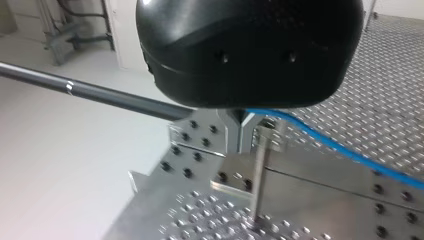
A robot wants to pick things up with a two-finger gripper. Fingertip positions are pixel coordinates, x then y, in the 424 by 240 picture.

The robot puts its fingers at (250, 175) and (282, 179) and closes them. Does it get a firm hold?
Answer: No

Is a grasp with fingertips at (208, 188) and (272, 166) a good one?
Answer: No

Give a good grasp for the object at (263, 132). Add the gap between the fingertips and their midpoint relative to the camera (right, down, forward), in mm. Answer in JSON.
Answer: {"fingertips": [[242, 152], [282, 152]], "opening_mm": 34, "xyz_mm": [41, 20, 266]}

